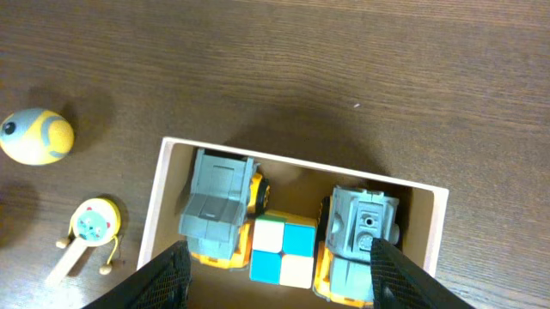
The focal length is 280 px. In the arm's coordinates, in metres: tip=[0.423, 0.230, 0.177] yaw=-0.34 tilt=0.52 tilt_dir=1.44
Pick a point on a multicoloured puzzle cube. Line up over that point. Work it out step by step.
Multicoloured puzzle cube: pixel (284, 241)
Where the gripper would land: (295, 203)
Gap right in the picture ≈ -0.008 m
Gap up in the picture ≈ -0.026 m
Picture right, in the arm's axes = (cos(yaw), sin(yaw)) = (cos(-0.34), sin(-0.34)) = (0.943, -0.333)
Picture up, in the arm's axes = (-sin(yaw), cos(yaw)) = (0.333, 0.943)
Move = gap right × picture right + gap up × picture up = -0.008 × (0.943, -0.333) + (-0.026) × (0.333, 0.943) = (-0.016, -0.022) m
New position = tip + move = (0.423, 0.230) + (-0.016, -0.022) = (0.407, 0.208) m
Length of the move = √((-0.016)² + (-0.022)²) = 0.027 m
Lined up before the move (within 0.02 m)? 0.027 ≥ 0.02, so no
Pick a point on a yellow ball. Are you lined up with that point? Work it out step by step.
Yellow ball: pixel (37, 134)
Where the gripper would land: (295, 203)
Gap right in the picture ≈ -0.248 m
Gap up in the picture ≈ 0.065 m
Picture right, in the arm's axes = (cos(yaw), sin(yaw)) = (cos(-0.34), sin(-0.34)) = (0.943, -0.333)
Picture up, in the arm's axes = (-sin(yaw), cos(yaw)) = (0.333, 0.943)
Move = gap right × picture right + gap up × picture up = -0.248 × (0.943, -0.333) + 0.065 × (0.333, 0.943) = (-0.212, 0.144) m
New position = tip + move = (0.423, 0.230) + (-0.212, 0.144) = (0.211, 0.374) m
Length of the move = √((-0.212)² + 0.144²) = 0.256 m
Lined up (within 0.02 m)? 0.256 ≥ 0.02, so no
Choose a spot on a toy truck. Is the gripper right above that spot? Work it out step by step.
Toy truck: pixel (229, 188)
Where the gripper would land: (295, 203)
Gap right in the picture ≈ -0.051 m
Gap up in the picture ≈ 0.017 m
Picture right, in the arm's axes = (cos(yaw), sin(yaw)) = (cos(-0.34), sin(-0.34)) = (0.943, -0.333)
Picture up, in the arm's axes = (-sin(yaw), cos(yaw)) = (0.333, 0.943)
Move = gap right × picture right + gap up × picture up = -0.051 × (0.943, -0.333) + 0.017 × (0.333, 0.943) = (-0.042, 0.033) m
New position = tip + move = (0.423, 0.230) + (-0.042, 0.033) = (0.381, 0.263) m
Length of the move = √((-0.042)² + 0.033²) = 0.053 m
Lined up (within 0.02 m)? 0.053 ≥ 0.02, so no
